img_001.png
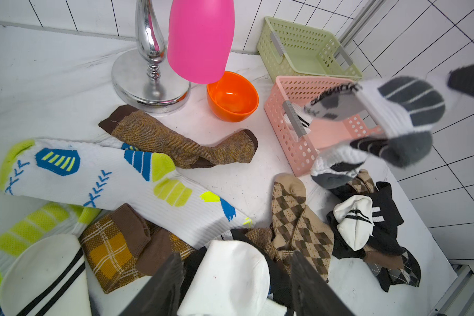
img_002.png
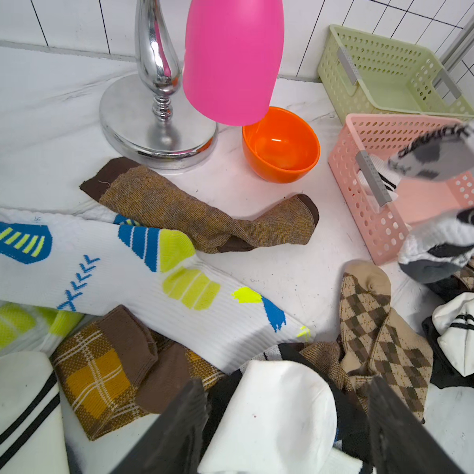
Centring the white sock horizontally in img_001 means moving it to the left.
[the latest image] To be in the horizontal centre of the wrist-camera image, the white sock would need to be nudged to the left.
